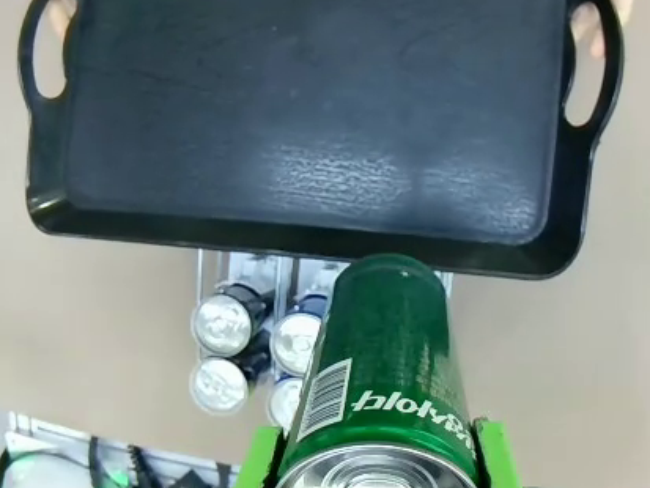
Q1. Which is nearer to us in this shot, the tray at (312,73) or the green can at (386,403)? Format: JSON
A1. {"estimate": "green can"}

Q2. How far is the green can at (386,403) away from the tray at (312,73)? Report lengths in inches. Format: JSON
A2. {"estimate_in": 11.2}

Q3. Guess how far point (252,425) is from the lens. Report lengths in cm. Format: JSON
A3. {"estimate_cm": 60.7}

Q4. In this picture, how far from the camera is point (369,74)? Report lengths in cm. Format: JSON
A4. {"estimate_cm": 36.3}

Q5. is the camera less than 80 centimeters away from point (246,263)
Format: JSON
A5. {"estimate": true}

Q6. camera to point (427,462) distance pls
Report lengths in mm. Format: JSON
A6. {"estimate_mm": 112}

